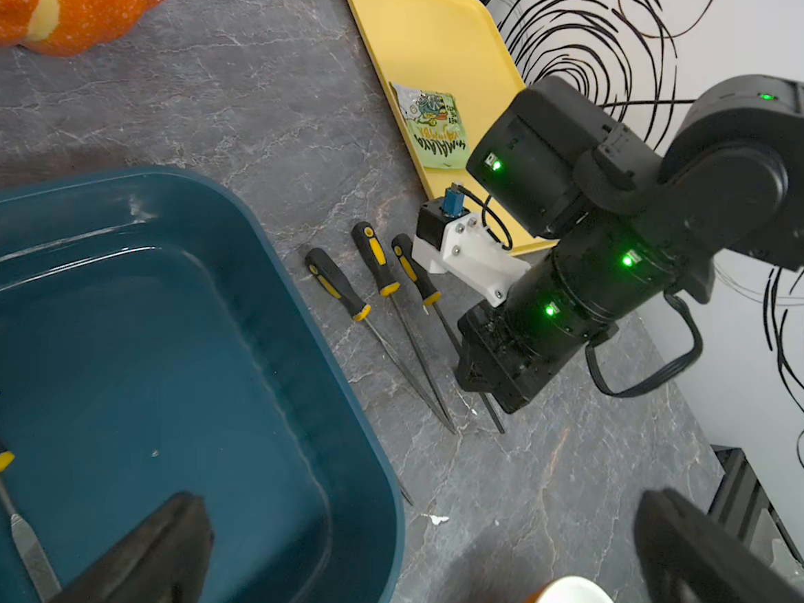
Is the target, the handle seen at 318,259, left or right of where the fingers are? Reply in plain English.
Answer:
In the photo, the handle seen at 318,259 is found to the left of the gripper.
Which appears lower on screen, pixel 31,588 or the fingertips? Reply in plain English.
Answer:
In the camera image, pixel 31,588 appears lower than the fingertips.
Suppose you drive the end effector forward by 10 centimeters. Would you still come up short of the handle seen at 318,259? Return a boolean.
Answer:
true
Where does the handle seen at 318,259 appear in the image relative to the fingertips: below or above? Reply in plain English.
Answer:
In the image, the handle seen at 318,259 is above the fingertips.
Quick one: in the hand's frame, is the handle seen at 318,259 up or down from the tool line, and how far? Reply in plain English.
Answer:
The up/down offset of the handle seen at 318,259 from the tool axis, in the end effector's frame, is 7.3 centimeters down.
